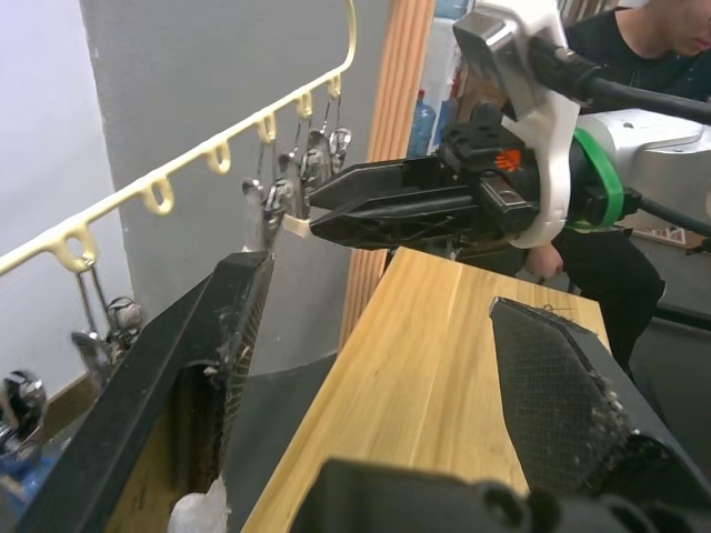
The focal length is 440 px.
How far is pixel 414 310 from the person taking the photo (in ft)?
1.839

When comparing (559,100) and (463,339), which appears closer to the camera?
(559,100)

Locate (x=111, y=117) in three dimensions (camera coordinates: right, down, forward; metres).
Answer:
(-0.473, -0.290, 0.834)

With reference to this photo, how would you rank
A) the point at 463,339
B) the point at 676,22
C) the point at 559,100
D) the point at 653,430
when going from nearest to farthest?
the point at 653,430 < the point at 559,100 < the point at 463,339 < the point at 676,22

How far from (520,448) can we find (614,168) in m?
0.179

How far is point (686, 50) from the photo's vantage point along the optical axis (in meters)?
0.902

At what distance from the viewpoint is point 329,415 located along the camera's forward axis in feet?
1.363

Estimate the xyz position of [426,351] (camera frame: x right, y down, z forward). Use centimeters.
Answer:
(7.9, 9.5, 48.7)

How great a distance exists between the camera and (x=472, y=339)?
0.497 meters

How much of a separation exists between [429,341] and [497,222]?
0.335m

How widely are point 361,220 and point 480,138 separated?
69 millimetres

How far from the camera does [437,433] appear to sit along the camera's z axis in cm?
39.2

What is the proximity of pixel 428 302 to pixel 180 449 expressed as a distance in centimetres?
52.3

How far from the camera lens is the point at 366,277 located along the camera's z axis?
57.2cm

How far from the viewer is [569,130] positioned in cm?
18.1

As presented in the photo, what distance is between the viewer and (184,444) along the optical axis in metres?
0.065

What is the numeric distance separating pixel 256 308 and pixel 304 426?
35.6cm

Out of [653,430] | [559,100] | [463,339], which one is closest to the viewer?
[653,430]

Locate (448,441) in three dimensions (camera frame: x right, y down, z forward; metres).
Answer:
(0.082, 0.155, 0.384)

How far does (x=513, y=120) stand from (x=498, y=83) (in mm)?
29

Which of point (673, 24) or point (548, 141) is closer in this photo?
point (548, 141)

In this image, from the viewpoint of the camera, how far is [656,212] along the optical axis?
0.676ft

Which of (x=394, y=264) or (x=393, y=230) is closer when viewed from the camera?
(x=393, y=230)
